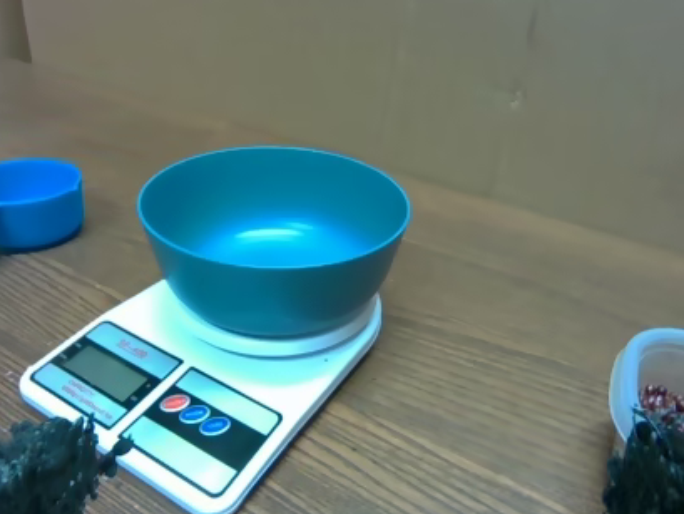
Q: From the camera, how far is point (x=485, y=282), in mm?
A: Approximately 471 mm.
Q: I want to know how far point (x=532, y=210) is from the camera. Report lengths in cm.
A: Approximately 60.8 cm.
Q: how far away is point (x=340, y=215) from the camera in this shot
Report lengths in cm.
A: Approximately 41.1 cm.
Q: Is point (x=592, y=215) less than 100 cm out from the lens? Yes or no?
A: Yes.
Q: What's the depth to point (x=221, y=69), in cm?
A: Approximately 74.9 cm.
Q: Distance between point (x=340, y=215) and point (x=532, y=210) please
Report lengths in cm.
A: Approximately 29.4 cm.
